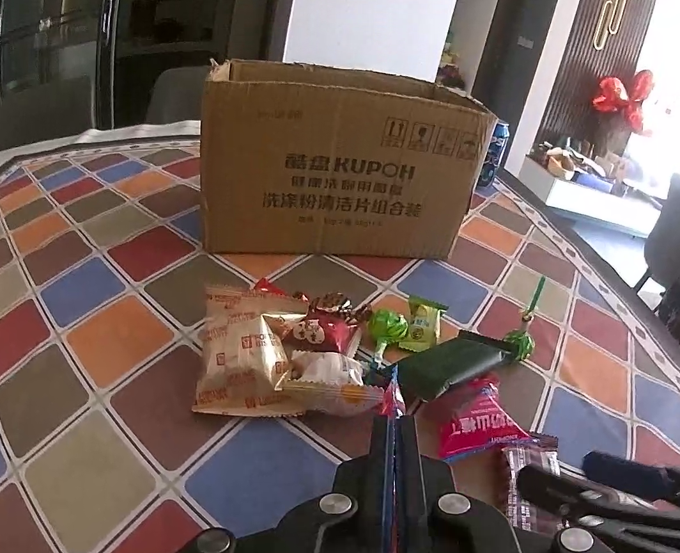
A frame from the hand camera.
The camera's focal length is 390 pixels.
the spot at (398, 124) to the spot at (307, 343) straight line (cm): 17
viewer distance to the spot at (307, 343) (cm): 25
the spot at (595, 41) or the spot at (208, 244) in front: spot at (208, 244)
